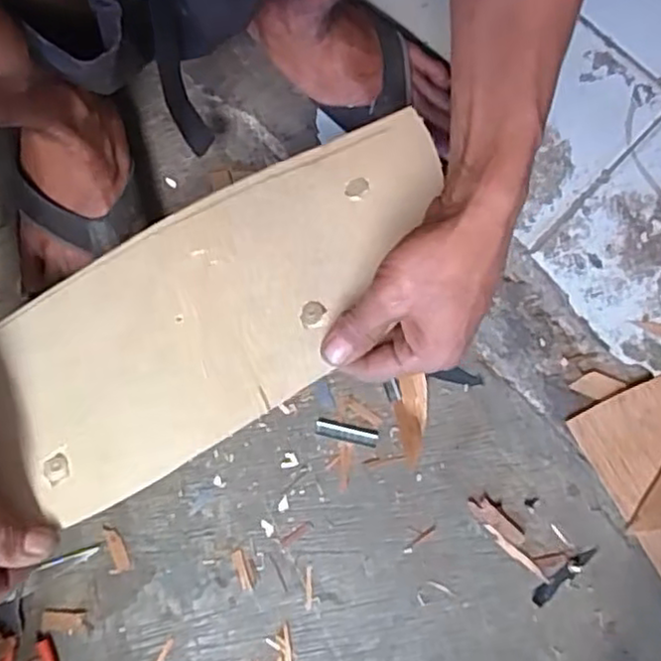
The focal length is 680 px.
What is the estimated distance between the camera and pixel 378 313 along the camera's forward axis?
37.3cm

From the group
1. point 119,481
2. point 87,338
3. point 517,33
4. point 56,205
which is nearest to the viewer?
point 517,33

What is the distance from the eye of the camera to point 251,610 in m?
0.550

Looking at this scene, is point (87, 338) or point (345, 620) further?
point (345, 620)

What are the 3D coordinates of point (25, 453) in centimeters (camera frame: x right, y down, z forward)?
(-18.1, 7.1, 42.1)

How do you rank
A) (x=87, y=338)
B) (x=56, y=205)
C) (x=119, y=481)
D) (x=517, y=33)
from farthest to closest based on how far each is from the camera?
1. (x=56, y=205)
2. (x=87, y=338)
3. (x=119, y=481)
4. (x=517, y=33)

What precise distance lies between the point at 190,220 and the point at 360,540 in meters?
0.284

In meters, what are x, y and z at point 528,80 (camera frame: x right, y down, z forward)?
(0.105, -0.133, 0.348)

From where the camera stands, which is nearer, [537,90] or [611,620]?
[537,90]

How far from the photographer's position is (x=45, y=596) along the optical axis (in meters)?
0.549

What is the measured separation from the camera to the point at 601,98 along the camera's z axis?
23.77 inches

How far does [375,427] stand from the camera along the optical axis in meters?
0.572

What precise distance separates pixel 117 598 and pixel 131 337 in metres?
0.230

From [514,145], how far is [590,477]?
0.330m

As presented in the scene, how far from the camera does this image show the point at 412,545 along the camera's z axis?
1.840 feet

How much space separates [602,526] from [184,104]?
0.475 metres

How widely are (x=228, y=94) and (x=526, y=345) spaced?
347 millimetres

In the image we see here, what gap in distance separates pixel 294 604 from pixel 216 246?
286mm

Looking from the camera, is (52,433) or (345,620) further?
(345,620)

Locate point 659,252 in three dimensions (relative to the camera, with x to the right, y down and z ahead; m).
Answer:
(0.285, -0.069, 0.582)

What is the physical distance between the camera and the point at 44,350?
1.482 feet

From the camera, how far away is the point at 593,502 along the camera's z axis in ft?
1.868

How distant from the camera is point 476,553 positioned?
561 millimetres
